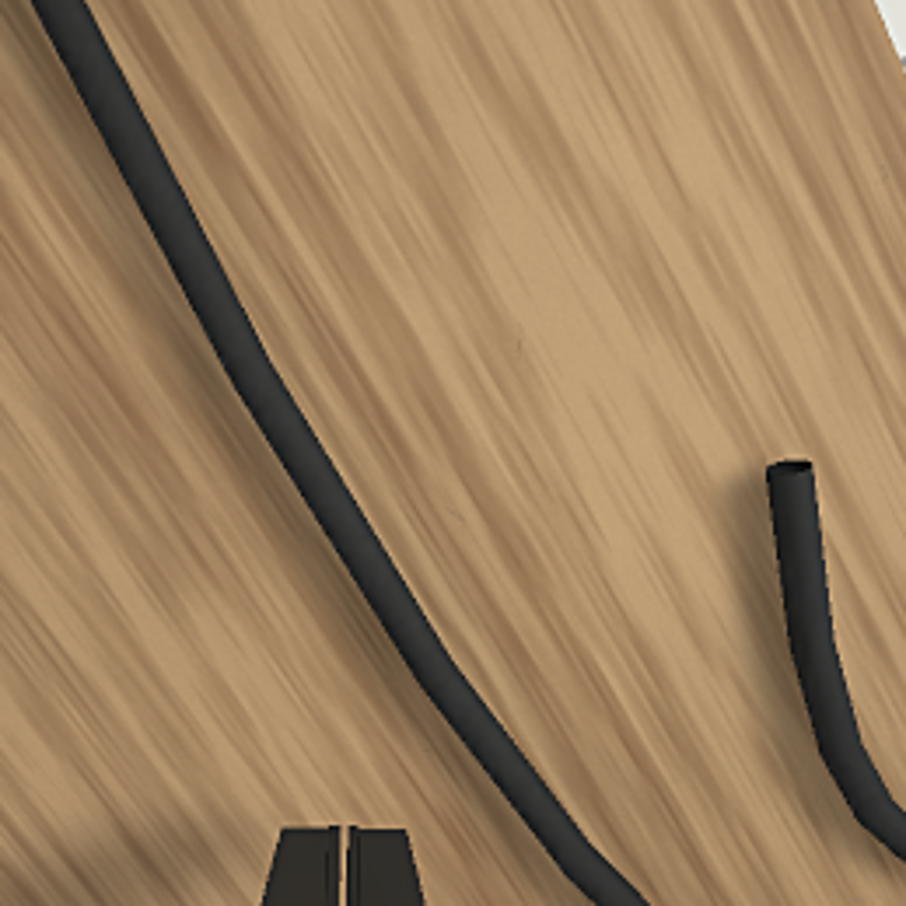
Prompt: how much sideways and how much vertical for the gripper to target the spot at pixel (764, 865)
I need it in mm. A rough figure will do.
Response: 66 millimeters to the right / 16 millimeters down

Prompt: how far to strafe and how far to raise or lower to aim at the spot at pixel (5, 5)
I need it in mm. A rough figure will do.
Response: 42 millimeters to the left / 108 millimeters up

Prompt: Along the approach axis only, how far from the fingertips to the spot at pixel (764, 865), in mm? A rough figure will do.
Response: approximately 17 millimeters

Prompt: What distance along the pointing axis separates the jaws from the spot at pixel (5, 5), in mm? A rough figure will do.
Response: approximately 22 millimeters

